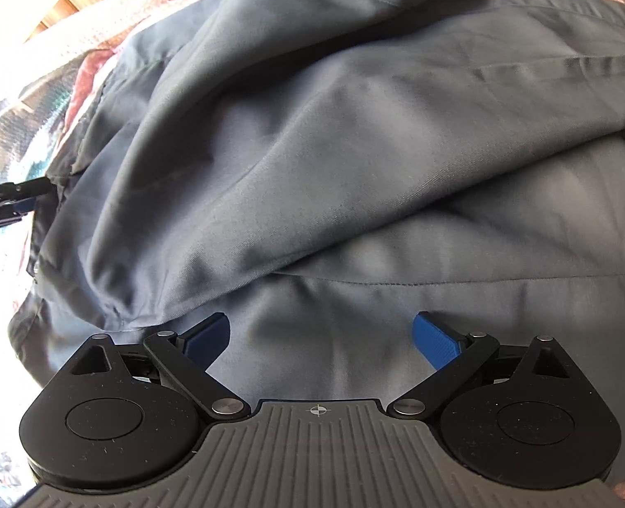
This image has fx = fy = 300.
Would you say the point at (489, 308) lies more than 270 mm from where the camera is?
No.
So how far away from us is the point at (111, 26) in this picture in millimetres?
~300 mm.
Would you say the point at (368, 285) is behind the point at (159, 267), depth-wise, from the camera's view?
No.
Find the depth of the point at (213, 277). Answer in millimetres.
~148 mm.
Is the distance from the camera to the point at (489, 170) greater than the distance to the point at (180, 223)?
No.
